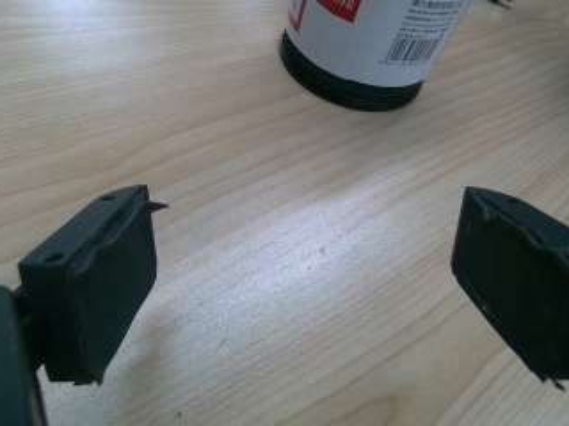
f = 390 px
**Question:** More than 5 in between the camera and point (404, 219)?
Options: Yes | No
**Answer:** Yes

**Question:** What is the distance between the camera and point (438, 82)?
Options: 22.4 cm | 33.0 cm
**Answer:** 22.4 cm

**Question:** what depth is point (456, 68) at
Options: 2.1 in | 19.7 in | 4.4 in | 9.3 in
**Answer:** 9.3 in

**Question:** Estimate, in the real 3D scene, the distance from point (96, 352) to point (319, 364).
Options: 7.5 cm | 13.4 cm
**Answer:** 7.5 cm

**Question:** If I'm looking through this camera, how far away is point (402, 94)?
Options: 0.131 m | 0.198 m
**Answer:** 0.198 m

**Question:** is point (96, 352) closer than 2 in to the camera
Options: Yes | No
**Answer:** No

